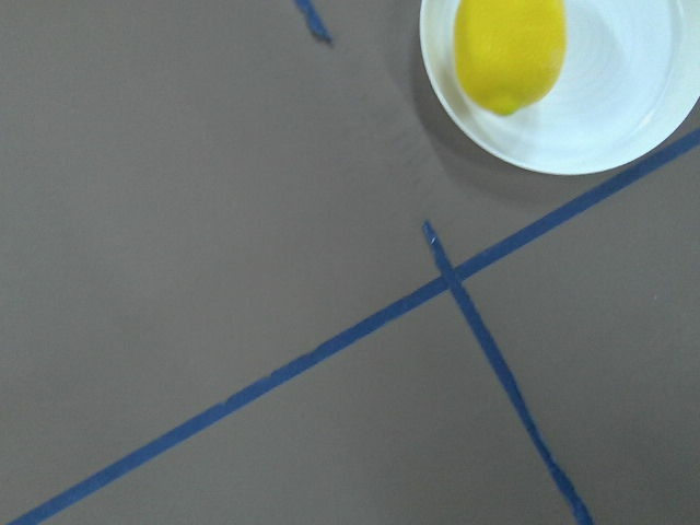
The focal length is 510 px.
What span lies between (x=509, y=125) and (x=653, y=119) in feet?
0.297

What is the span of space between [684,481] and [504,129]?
25.6 centimetres

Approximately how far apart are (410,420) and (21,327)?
0.856 feet

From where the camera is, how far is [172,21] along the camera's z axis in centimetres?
33.4

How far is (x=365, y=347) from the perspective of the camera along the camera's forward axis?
12.98 inches

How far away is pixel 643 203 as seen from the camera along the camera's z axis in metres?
0.331

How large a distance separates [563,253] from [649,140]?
86mm

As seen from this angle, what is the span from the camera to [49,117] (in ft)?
1.095

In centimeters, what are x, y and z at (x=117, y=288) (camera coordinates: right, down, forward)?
(-15.2, 1.5, 33.1)

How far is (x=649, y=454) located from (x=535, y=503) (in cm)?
8.1

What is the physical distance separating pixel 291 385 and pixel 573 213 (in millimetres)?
215

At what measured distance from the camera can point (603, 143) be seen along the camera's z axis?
32.2 centimetres

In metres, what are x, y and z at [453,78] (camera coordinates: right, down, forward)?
(0.066, -0.118, 0.322)

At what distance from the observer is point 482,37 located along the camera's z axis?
0.959ft

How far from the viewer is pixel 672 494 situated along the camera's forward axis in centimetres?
32.7

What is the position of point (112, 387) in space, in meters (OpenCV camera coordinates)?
(-0.155, 0.080, 0.330)

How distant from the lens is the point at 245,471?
0.329 metres

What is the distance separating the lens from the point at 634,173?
1.087 ft
